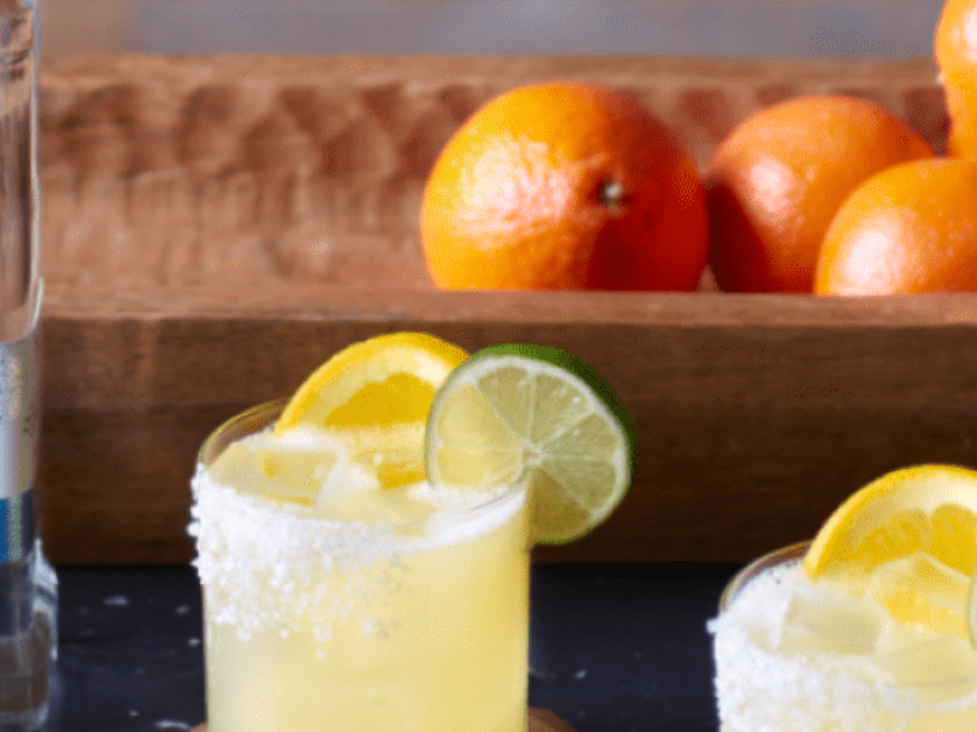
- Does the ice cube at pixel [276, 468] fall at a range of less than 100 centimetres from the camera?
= Yes.
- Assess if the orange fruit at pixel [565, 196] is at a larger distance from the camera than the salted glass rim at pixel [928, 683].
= Yes.
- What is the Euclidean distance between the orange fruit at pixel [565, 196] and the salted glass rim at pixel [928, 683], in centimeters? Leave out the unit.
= 33.7
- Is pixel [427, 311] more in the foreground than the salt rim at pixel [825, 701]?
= No.
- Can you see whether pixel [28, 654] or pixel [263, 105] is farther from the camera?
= pixel [263, 105]
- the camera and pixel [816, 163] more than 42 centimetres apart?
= Yes.
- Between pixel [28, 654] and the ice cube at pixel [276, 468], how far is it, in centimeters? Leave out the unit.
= 13.8
